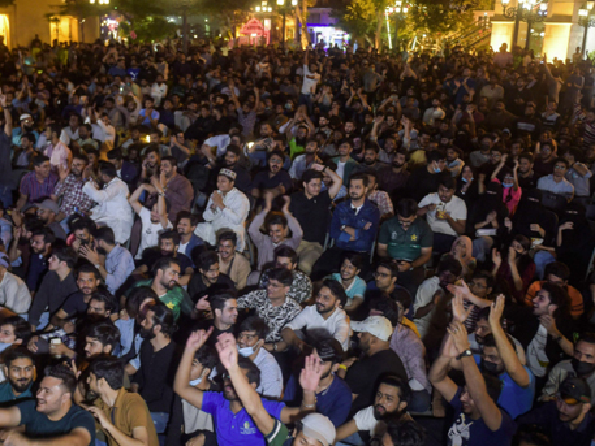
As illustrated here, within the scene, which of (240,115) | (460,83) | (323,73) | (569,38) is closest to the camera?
(240,115)

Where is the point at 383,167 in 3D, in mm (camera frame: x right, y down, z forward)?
(1176, -771, 9375)

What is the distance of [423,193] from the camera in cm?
874

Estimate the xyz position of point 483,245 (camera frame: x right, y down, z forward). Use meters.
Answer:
(2.04, 0.24, 7.55)

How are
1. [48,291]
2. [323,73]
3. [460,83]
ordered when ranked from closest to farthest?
[48,291]
[460,83]
[323,73]

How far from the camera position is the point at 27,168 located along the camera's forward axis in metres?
9.29

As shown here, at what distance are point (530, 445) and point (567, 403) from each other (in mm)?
620

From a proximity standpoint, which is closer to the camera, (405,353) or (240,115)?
(405,353)

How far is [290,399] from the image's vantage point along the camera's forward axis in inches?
190

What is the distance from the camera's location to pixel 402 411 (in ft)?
14.2

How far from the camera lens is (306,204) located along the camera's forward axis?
24.6ft

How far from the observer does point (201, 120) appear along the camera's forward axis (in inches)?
462

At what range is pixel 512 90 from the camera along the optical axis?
55.5 feet

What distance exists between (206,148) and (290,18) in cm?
3850

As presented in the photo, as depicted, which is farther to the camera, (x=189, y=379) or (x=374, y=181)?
(x=374, y=181)

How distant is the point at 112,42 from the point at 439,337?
21.4 meters

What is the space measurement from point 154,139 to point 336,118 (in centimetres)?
382

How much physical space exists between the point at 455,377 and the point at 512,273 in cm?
133

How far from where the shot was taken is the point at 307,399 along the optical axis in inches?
160

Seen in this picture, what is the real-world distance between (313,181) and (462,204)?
70.1 inches

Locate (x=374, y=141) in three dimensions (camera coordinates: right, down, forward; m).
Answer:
(1.06, -1.14, 9.45)

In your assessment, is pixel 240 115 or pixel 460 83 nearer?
pixel 240 115

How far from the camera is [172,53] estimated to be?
71.4ft
